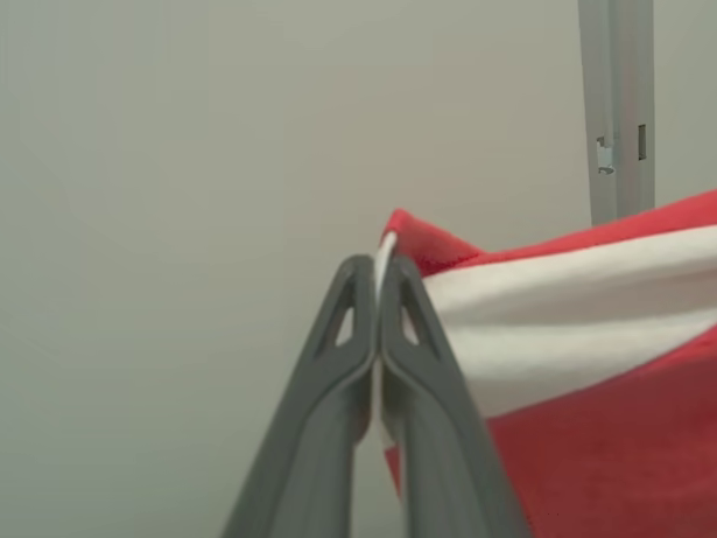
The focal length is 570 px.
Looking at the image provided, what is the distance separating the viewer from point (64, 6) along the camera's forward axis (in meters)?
0.391

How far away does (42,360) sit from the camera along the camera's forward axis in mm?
481

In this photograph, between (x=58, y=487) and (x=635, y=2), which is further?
(x=58, y=487)

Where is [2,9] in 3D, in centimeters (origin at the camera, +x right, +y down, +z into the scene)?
(-25.1, -18.3, 38.4)

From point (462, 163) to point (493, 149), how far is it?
0.031 meters

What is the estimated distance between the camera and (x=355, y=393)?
79 millimetres

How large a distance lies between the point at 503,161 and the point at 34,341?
1.411 feet

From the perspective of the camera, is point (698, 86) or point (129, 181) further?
point (698, 86)

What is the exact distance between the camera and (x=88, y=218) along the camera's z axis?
44.8 centimetres

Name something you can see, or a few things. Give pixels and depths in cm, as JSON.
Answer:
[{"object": "grey metal post", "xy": [611, 18], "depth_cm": 47.2}]

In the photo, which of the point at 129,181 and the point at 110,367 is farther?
the point at 110,367

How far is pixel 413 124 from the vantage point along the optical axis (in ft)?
1.542

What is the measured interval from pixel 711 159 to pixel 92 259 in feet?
1.897

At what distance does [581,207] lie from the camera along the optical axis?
1.733 ft

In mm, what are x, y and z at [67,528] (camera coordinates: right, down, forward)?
(-276, 245, 540)

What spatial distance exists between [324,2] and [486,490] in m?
0.428

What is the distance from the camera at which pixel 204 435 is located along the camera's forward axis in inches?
21.04

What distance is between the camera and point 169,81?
42.3 centimetres
